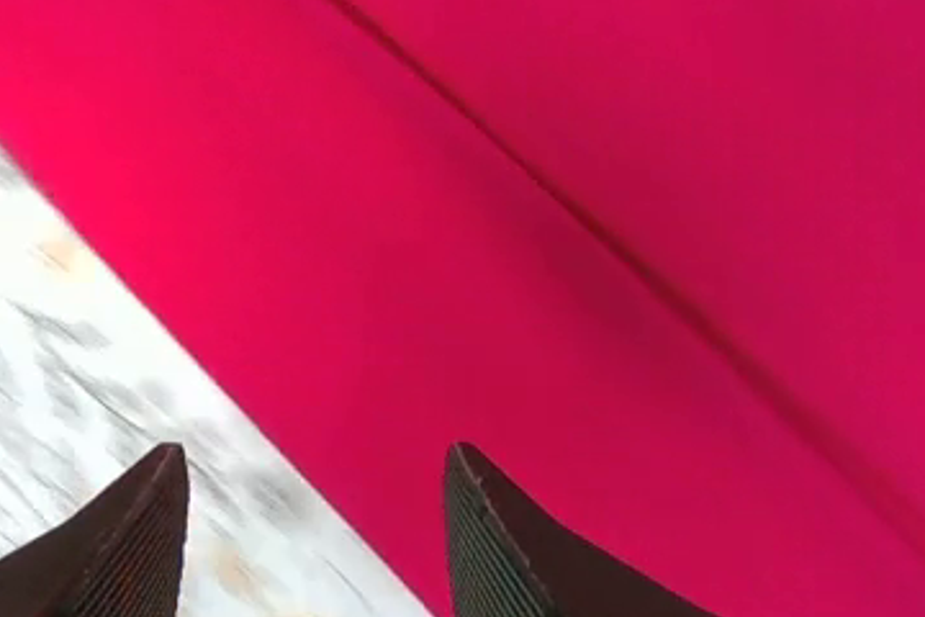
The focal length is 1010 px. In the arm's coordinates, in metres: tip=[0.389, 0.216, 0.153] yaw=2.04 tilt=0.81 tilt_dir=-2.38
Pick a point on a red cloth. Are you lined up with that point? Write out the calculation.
Red cloth: pixel (581, 91)
Going straight down, the gripper lands at: (460, 355)
Gap right in the picture ≈ 0.031 m
Gap up in the picture ≈ 0.070 m
Picture right, in the arm's axes = (cos(yaw), sin(yaw)) = (cos(2.04), sin(2.04)) = (-0.452, 0.892)
Picture up, in the arm's axes = (-sin(yaw), cos(yaw)) = (-0.892, -0.452)
Move = gap right × picture right + gap up × picture up = 0.031 × (-0.452, 0.892) + 0.070 × (-0.892, -0.452) = (-0.076, -0.004) m
New position = tip + move = (0.389, 0.216) + (-0.076, -0.004) = (0.313, 0.212) m
Distance to move = √((-0.076)² + (-0.004)²) = 0.076 m
Lined up (within 0.02 m)? 0.076 ≥ 0.02, so no
